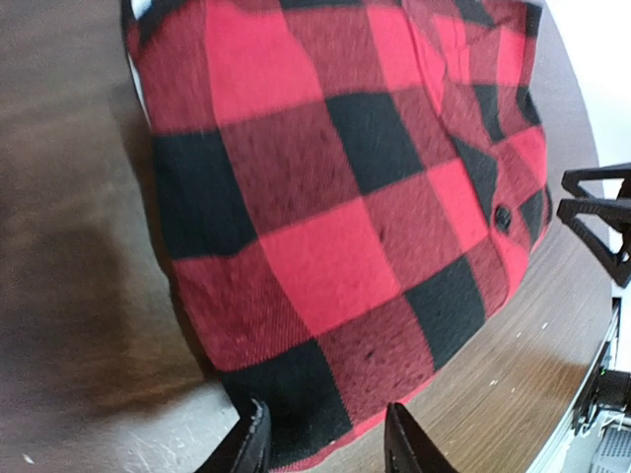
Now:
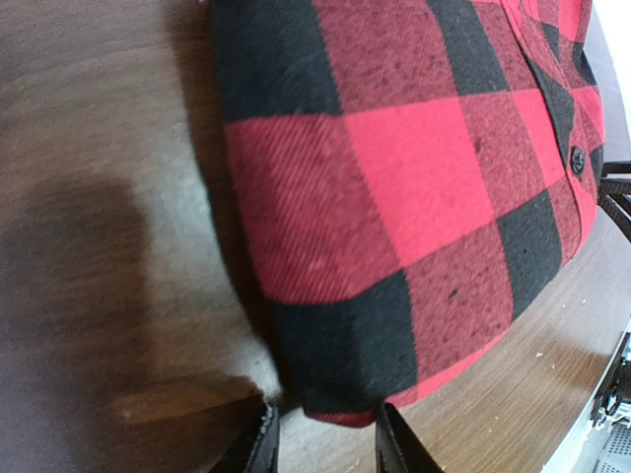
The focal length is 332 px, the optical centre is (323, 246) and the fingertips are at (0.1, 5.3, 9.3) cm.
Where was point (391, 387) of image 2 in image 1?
[329, 431]
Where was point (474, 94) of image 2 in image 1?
[380, 188]
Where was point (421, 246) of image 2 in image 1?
[328, 321]
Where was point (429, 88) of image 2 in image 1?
[331, 197]
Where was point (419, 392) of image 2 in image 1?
[356, 432]
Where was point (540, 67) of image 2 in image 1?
[461, 136]
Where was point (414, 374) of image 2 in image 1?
[347, 419]
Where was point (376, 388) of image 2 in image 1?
[315, 433]
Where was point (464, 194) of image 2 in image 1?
[368, 277]
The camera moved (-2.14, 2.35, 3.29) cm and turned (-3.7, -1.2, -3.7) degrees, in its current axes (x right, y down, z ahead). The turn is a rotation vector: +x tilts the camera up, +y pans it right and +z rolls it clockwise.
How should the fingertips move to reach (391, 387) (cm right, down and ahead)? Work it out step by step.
In image 1: (329, 431)
Lens distortion: too large to triangulate
Depth: about 8.4 cm
Right of the camera: about 1.9 cm
Down from the camera: about 3.9 cm
From the fingertips = (right, down, depth) - fingertips = (1.9, 3.9, 8.4) - (0.1, 5.3, 9.3) = (1.8, -1.4, -0.9) cm
Between the fingers? maybe
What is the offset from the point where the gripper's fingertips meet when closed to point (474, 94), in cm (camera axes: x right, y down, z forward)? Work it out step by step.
In image 1: (380, 188)
Lens distortion: too large to triangulate
Depth: about 9.0 cm
Right of the camera: about 4.8 cm
Down from the camera: about -4.8 cm
From the fingertips = (right, down, depth) - fingertips = (4.8, -4.8, 9.0) - (0.1, 5.3, 9.3) = (4.7, -10.1, -0.3) cm
Between the fingers? no
